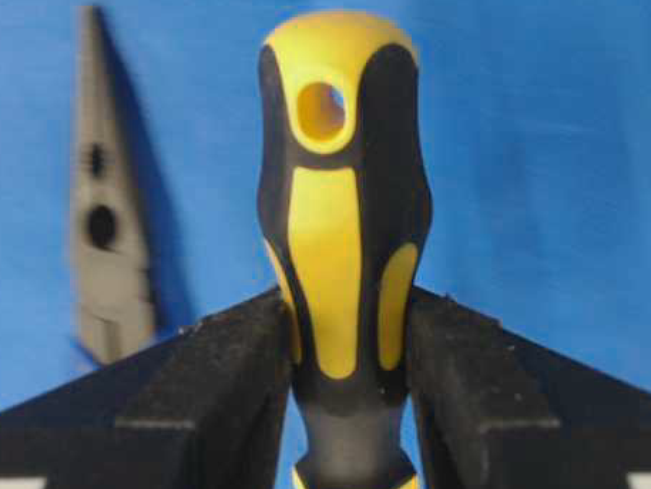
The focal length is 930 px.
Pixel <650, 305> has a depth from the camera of 0.19 meters.
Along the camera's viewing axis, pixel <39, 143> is 0.20 meters out.
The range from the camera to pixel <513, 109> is 0.19 meters.
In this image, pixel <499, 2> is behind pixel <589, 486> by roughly 0.11 meters.
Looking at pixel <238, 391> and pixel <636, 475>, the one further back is pixel <238, 391>.
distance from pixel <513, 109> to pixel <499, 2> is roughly 0.02 meters
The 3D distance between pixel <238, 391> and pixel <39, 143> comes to 0.11 meters.
